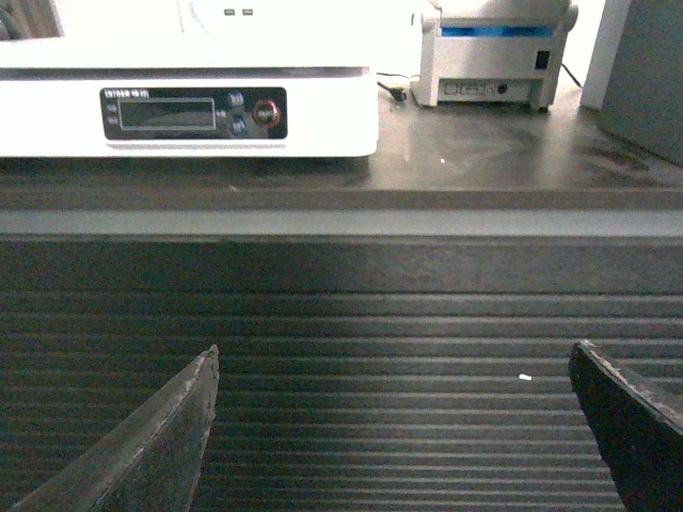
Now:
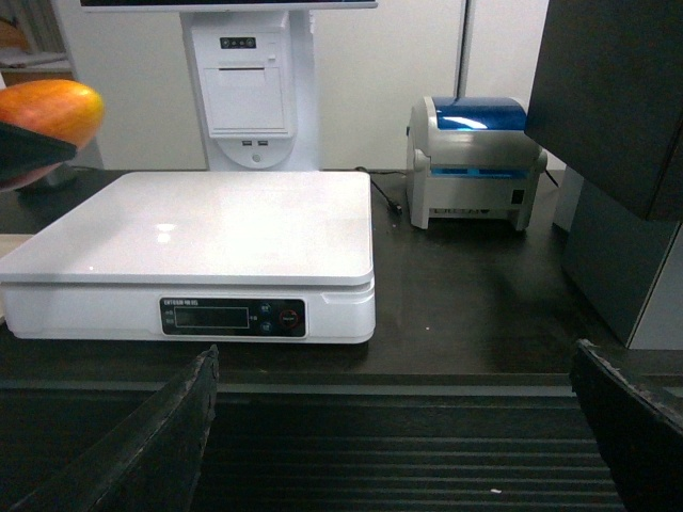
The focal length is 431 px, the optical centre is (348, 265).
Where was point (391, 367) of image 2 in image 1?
[398, 186]
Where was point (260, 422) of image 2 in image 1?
[234, 270]
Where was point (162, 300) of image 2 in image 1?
[103, 91]
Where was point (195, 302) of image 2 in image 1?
[145, 93]
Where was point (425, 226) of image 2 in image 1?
[434, 103]
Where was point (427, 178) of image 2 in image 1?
[436, 38]
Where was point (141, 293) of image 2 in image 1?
[75, 83]
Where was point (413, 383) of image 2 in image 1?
[427, 205]
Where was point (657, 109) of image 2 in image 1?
out of view
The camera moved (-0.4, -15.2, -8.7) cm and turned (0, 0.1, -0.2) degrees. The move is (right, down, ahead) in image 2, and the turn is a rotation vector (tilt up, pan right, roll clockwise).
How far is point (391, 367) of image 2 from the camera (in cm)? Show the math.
Match in image 1: (398, 186)
Lens distortion: small
Corrected for the turn = (398, 186) rotated by (0, -0.1, 0.2) degrees = (398, 186)
Disparity in y = 186 - 367 = -181 px
Pixels from centre = 186 - 265 = -79 px
Depth = (focal length * move down - pixels from centre * move ahead) / disparity = (431 * (-15.2) - (-79) * (-8.7)) / (-181) = (-6551.2 - 687.3) / (-181) = -7238.5 / (-181) = 40.0 cm
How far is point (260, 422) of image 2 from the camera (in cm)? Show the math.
Match in image 1: (234, 270)
Lens distortion: small
Corrected for the turn = (234, 270) rotated by (0, -0.1, 0.2) degrees = (233, 270)
Disparity in y = 270 - 422 = -152 px
Pixels from centre = 270 - 265 = 5 px
Depth = (focal length * move down - pixels from centre * move ahead) / disparity = (431 * (-15.2) - 5 * (-8.7)) / (-152) = (-6551.2 - (-43.5)) / (-152) = -6507.7 / (-152) = 42.8 cm
